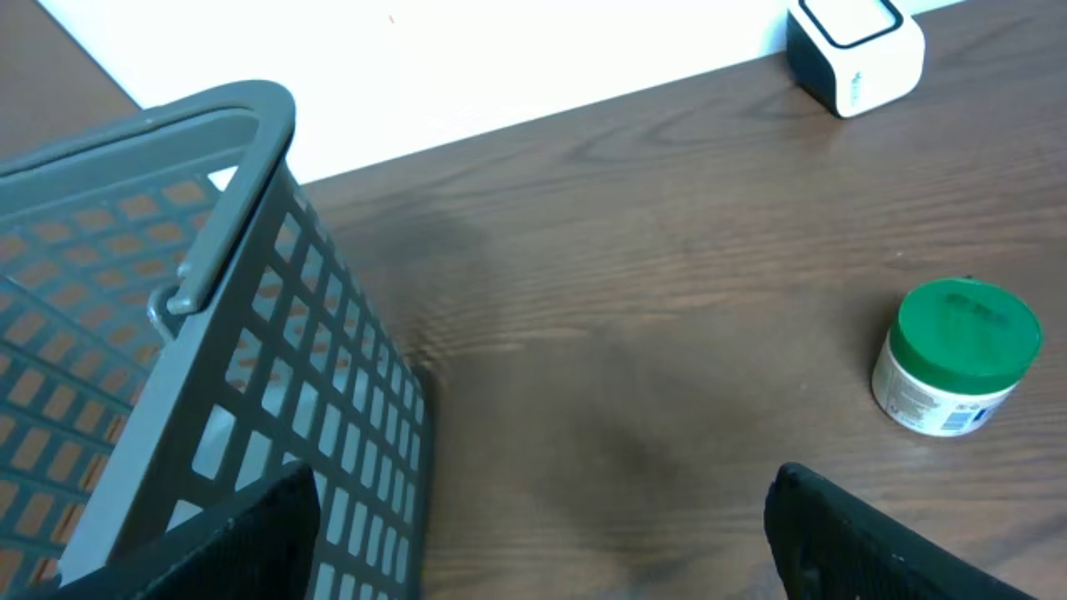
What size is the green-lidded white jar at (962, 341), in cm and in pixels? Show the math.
Physical span ≈ 9.8 cm
Edges: (918, 431), (990, 286)
Apparent span = √((990 - 918)² + (431 - 286)²) = 162 px
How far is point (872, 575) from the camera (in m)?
0.066
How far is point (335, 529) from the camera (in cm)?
27.5
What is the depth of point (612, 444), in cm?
40.8
